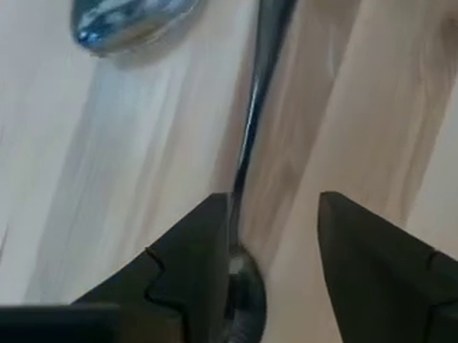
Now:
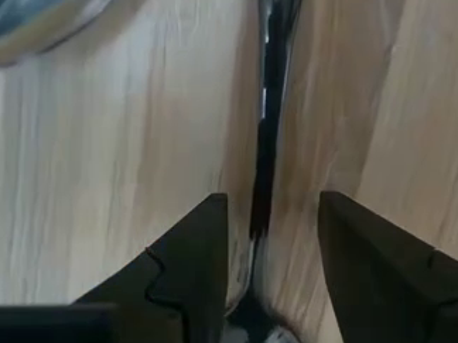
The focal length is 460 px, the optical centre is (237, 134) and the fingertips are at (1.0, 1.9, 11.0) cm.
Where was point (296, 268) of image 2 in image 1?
[260, 219]
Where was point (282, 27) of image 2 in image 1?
[270, 62]
